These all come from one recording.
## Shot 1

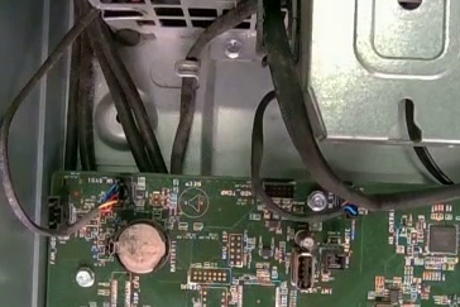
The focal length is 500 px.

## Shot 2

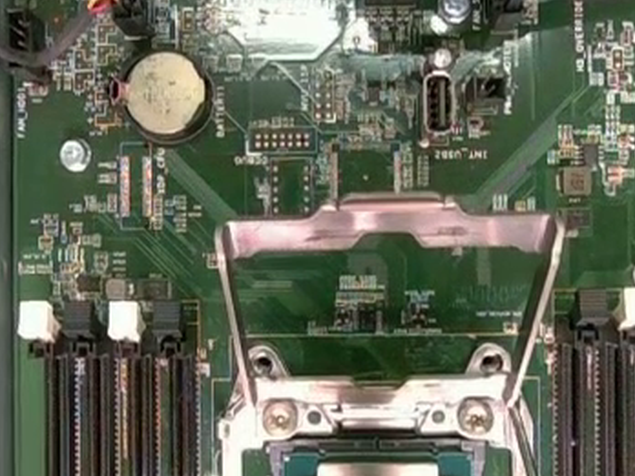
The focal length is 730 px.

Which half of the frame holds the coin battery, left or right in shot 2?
left
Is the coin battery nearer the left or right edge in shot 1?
left
